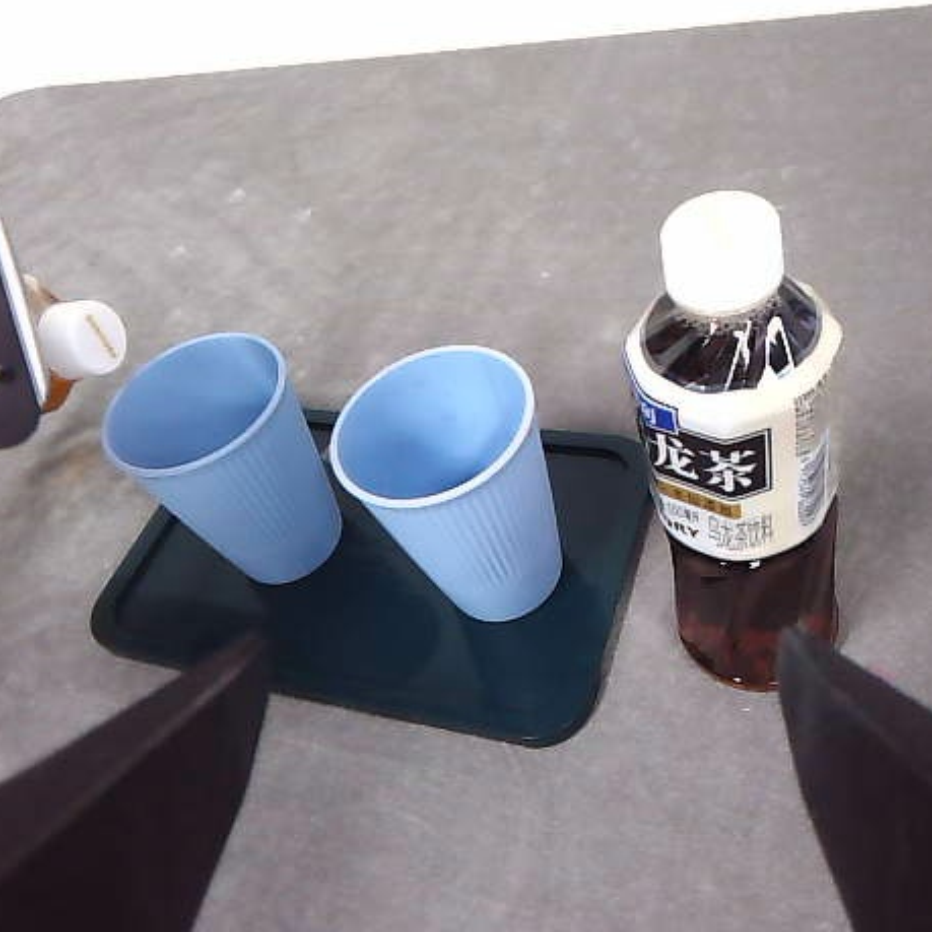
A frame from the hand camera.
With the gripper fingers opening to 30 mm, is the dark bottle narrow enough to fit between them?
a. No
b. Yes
a.
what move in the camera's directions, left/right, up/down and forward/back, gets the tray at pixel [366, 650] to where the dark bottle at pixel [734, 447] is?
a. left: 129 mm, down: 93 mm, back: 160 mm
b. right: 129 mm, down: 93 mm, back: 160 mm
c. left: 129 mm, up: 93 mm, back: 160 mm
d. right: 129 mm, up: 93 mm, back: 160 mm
d.
